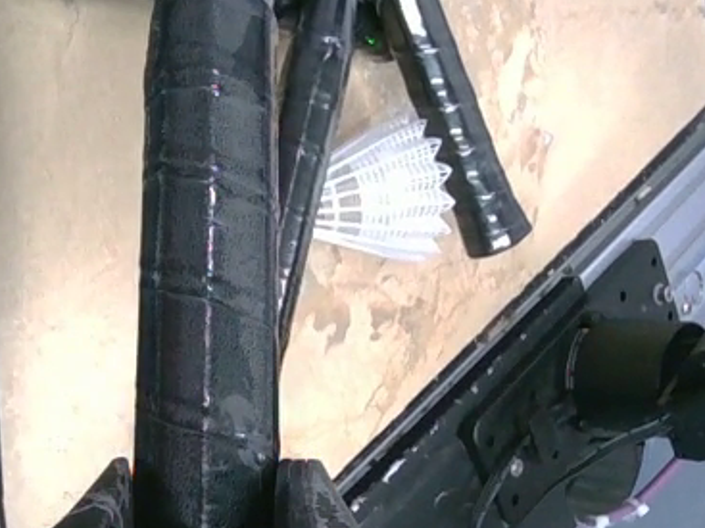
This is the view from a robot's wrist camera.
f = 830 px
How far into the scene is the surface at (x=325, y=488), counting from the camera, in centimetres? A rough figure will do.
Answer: roughly 13 cm
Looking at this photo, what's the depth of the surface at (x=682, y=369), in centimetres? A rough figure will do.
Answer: roughly 40 cm
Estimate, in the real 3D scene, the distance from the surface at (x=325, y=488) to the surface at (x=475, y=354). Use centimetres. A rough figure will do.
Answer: roughly 32 cm
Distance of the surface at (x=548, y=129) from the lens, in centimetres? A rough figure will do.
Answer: roughly 48 cm
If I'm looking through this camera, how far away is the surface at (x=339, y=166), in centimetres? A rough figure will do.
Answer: roughly 34 cm
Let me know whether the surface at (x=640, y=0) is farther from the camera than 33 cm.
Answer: yes
